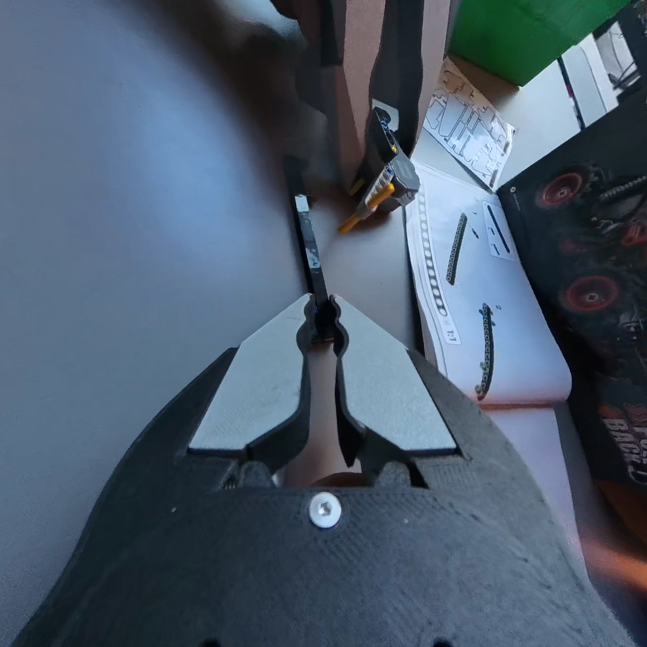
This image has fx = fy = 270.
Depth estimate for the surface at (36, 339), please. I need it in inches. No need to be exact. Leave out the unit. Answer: 4
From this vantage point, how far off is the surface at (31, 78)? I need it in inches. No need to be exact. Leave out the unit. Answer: 5
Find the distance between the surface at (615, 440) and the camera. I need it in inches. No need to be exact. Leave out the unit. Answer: 8
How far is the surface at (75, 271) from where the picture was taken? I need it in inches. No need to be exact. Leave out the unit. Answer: 5
